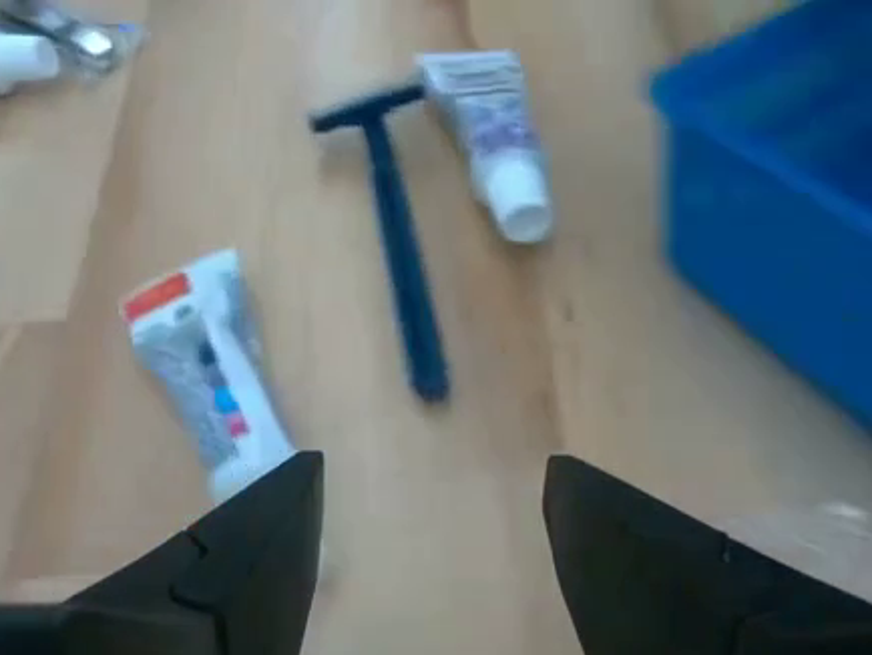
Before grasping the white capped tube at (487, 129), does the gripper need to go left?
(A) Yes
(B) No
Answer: B
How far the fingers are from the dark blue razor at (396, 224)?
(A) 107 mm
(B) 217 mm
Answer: A
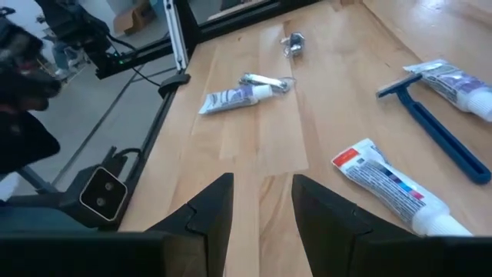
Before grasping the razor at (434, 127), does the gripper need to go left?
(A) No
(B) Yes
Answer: A
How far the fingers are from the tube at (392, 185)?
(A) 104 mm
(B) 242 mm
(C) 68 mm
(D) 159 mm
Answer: A
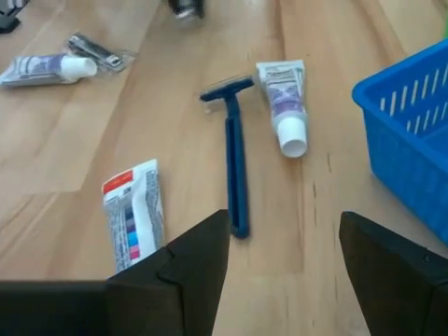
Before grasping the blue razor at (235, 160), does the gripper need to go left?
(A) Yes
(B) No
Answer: A
